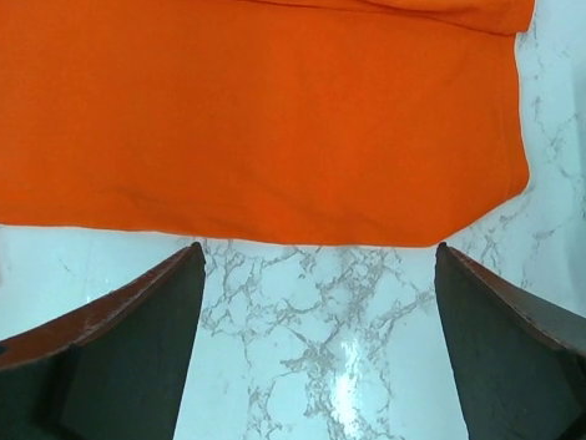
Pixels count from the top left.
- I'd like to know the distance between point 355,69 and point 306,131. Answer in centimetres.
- Estimated: 6.2 cm.
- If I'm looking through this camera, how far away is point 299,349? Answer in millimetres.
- That's 317 mm.
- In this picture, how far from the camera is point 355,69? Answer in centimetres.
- I'd estimate 35.3 cm.
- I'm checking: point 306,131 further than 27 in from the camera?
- no
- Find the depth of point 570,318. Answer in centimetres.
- 8.8 cm or so.
